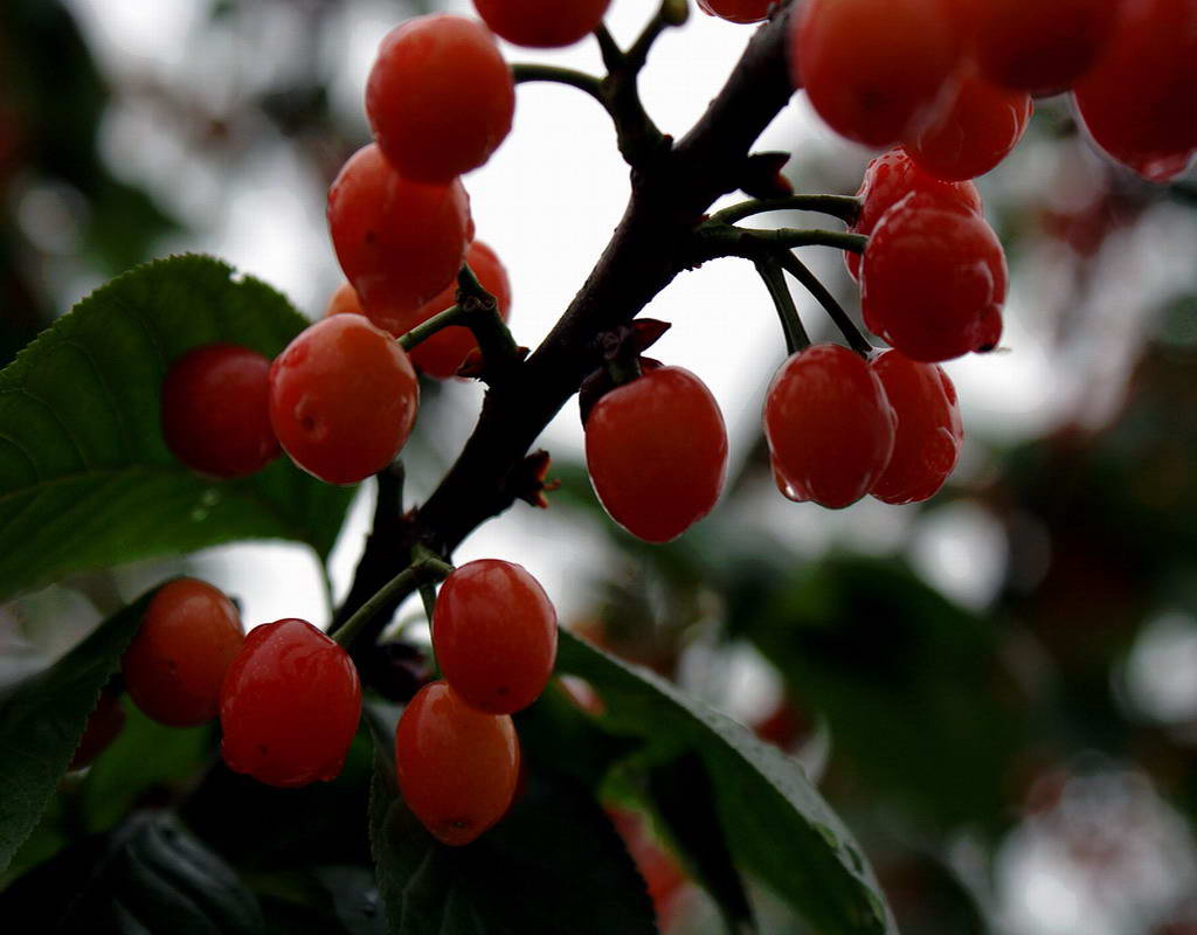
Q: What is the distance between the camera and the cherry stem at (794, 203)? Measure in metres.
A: I'd estimate 0.205 m.
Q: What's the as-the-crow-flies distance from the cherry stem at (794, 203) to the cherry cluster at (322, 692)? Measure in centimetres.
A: That's roughly 7.7 cm.
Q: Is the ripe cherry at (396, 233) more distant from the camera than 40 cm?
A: No
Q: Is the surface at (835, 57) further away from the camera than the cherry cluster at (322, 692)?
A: No
